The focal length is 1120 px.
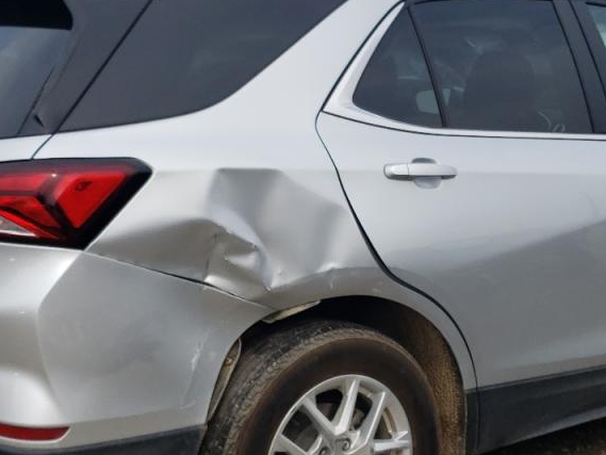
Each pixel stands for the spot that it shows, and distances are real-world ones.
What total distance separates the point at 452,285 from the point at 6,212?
126 cm

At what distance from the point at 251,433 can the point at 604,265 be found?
1.36 m

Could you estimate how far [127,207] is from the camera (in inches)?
103

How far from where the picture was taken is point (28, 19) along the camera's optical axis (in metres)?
2.93

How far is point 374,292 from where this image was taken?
119 inches

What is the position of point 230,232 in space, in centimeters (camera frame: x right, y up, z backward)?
(-18, -1, -273)

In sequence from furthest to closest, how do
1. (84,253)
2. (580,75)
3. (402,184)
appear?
(580,75), (402,184), (84,253)

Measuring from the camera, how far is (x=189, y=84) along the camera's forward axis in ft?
9.34

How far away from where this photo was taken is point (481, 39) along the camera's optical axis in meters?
3.49

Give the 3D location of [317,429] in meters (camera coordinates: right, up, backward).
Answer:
(0.04, -0.54, -2.99)

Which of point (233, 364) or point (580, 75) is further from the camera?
point (580, 75)

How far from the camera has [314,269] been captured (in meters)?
2.87

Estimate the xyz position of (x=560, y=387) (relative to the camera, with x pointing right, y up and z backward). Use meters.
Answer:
(0.82, -0.51, -3.53)

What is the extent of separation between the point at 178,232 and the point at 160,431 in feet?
1.60

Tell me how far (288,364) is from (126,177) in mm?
638

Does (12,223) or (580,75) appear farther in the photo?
(580,75)

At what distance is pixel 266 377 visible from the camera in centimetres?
282

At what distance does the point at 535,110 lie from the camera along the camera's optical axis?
351cm

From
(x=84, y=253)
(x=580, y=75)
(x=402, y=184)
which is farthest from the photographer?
(x=580, y=75)

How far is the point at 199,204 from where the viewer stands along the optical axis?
2688 millimetres

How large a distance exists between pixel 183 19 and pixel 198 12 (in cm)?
6

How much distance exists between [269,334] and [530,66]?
1.32 meters

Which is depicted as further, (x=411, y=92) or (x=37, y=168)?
(x=411, y=92)
